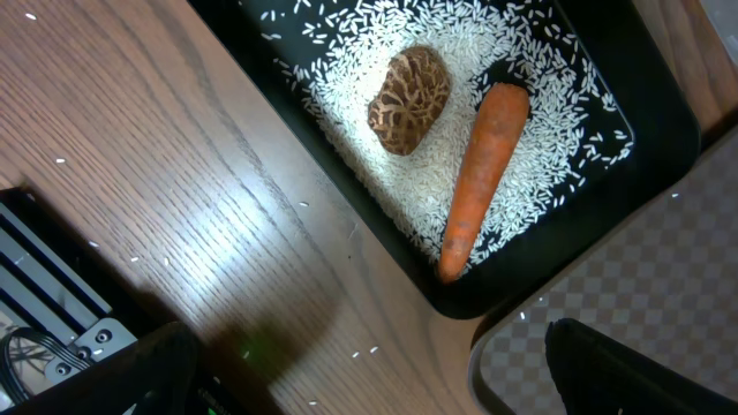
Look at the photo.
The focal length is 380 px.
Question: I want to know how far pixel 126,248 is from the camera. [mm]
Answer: 266 millimeters.

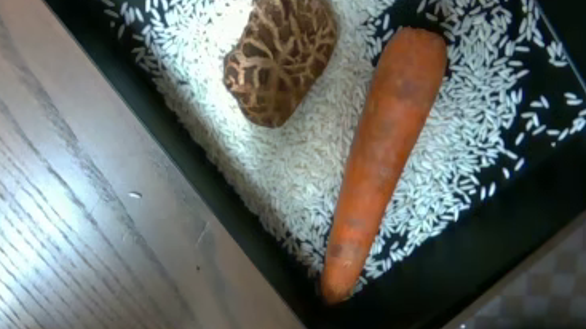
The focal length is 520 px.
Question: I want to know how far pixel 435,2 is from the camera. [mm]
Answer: 257 millimeters.

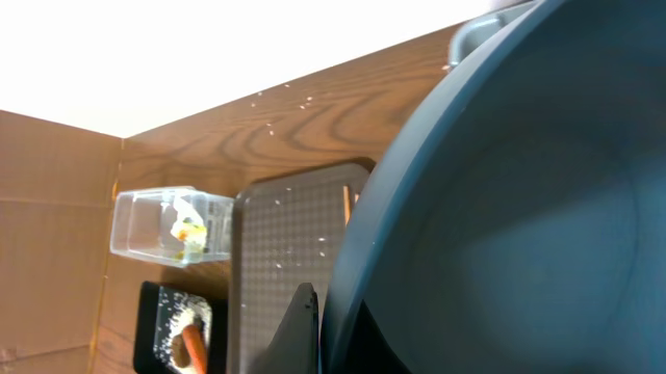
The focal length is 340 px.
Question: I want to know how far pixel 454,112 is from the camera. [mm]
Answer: 68 millimeters.

